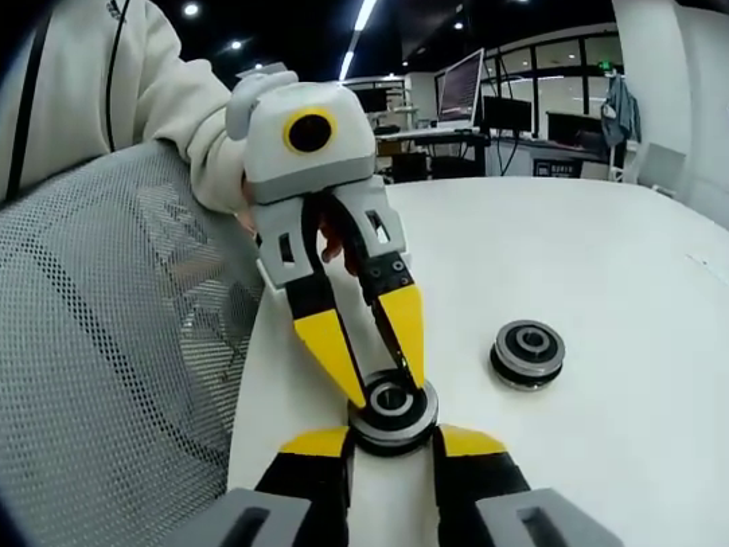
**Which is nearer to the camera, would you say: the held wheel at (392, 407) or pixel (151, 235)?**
The held wheel at (392, 407).

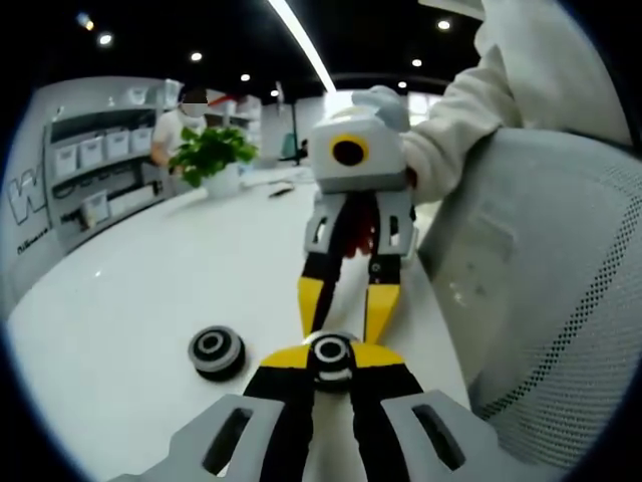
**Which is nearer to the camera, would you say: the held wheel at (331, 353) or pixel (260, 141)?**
The held wheel at (331, 353).

